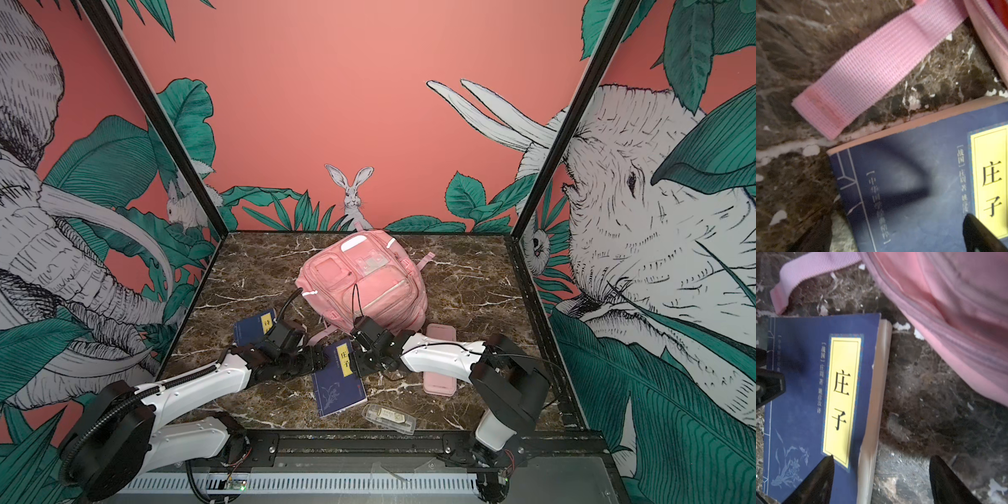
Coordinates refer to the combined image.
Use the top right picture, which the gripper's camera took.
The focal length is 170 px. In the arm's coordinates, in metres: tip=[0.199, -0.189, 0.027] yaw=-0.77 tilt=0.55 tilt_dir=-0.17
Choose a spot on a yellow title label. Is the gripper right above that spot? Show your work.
Yellow title label: pixel (991, 187)
Spot straight below the gripper: (887, 215)
Gap right in the picture: about 0.079 m
Gap up in the picture: about 0.005 m
Picture right, in the arm's axes = (cos(yaw), sin(yaw)) = (cos(-0.77), sin(-0.77)) = (0.718, -0.696)
Picture up, in the arm's axes = (-sin(yaw), cos(yaw)) = (0.696, 0.718)
Move = gap right * picture right + gap up * picture up = 0.079 * (0.718, -0.696) + 0.005 * (0.696, 0.718) = (0.060, -0.051) m
Goal = tip + move = (0.199, -0.189) + (0.060, -0.051) = (0.259, -0.240) m
Distance to move = sqrt(0.060^2 + (-0.051)^2) = 0.079 m
Lined up (within 0.02 m)? 0.079 >= 0.02, so no
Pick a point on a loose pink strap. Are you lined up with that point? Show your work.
Loose pink strap: pixel (876, 70)
Spot straight below the gripper: (887, 215)
Gap right in the picture: about -0.007 m
Gap up in the picture: about 0.079 m
Picture right, in the arm's axes = (cos(yaw), sin(yaw)) = (cos(-0.77), sin(-0.77)) = (0.718, -0.696)
Picture up, in the arm's axes = (-sin(yaw), cos(yaw)) = (0.696, 0.718)
Move = gap right * picture right + gap up * picture up = -0.007 * (0.718, -0.696) + 0.079 * (0.696, 0.718) = (0.050, 0.062) m
Goal = tip + move = (0.199, -0.189) + (0.050, 0.062) = (0.249, -0.127) m
Distance to move = sqrt(0.050^2 + 0.062^2) = 0.080 m
Lined up (within 0.02 m)? 0.080 >= 0.02, so no
